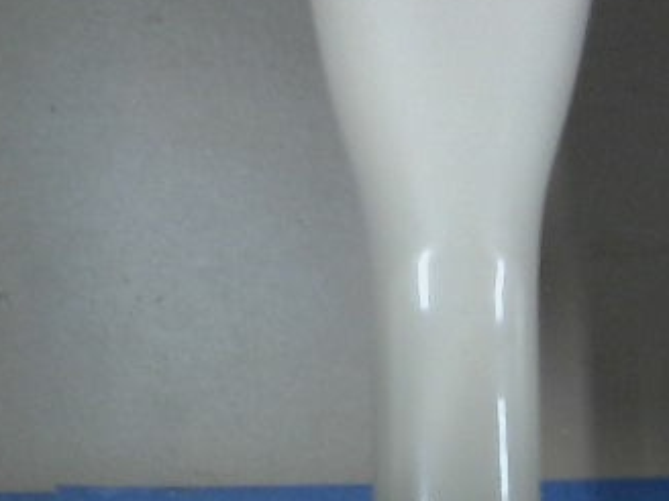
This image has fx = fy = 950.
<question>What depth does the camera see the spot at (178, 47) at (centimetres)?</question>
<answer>The spot at (178, 47) sits about 21.0 cm away.</answer>
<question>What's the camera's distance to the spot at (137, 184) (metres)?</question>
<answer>Estimated at 0.219 m.</answer>
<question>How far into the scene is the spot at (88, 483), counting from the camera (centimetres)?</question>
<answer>Roughly 24.3 cm from the viewpoint.</answer>
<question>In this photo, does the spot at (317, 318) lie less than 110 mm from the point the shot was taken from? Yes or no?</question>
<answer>no</answer>
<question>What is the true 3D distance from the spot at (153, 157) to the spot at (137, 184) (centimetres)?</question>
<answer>Straight line: 0.7 cm.</answer>
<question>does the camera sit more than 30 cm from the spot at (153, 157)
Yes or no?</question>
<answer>no</answer>
